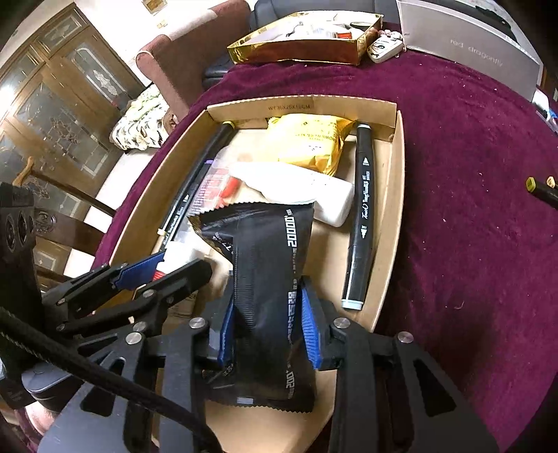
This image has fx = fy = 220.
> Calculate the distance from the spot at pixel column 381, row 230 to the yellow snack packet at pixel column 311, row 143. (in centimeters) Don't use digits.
eight centimetres
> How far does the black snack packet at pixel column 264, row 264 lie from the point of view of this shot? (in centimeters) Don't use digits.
ten centimetres
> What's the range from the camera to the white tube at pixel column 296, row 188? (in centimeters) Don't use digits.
thirteen centimetres
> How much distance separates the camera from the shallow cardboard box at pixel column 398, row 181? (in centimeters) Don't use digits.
eleven centimetres
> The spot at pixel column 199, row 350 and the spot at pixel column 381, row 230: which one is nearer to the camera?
the spot at pixel column 199, row 350
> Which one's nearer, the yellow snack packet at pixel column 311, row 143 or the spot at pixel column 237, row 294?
the spot at pixel column 237, row 294
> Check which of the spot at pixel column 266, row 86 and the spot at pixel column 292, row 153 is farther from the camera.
the spot at pixel column 266, row 86
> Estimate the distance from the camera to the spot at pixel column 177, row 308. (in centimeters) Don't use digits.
thirteen centimetres
